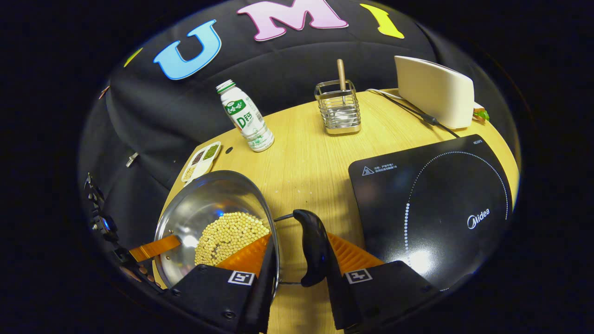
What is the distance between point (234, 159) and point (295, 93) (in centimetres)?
37.9

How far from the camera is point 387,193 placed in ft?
0.43

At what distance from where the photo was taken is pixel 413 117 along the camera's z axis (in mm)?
251

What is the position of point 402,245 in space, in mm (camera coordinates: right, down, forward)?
(91, 74, 90)

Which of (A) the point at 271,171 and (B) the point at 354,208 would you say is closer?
(B) the point at 354,208

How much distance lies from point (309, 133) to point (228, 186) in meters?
0.22

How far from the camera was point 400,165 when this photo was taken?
14.5 cm

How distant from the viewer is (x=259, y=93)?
49.6 centimetres

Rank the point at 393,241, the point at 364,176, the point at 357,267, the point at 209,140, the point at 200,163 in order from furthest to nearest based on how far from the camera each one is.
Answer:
the point at 209,140 > the point at 200,163 > the point at 364,176 > the point at 393,241 > the point at 357,267

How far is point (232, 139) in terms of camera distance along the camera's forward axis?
467 mm

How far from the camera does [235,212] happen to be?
0.23m

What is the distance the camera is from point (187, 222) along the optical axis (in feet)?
0.71

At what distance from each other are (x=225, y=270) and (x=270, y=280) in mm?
30

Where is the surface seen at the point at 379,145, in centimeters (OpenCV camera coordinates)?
(14.9, -5.1, 23.8)

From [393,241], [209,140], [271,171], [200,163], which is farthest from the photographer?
[209,140]

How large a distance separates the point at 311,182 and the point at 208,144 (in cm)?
51.1

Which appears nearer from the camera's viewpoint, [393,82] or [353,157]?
[353,157]

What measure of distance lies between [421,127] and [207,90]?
715mm

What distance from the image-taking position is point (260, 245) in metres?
0.11

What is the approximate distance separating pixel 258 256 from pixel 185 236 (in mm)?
232

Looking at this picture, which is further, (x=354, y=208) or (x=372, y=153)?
(x=372, y=153)

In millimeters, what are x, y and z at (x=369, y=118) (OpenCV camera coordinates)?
(166, -136, 299)

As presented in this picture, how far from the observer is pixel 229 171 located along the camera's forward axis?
201mm
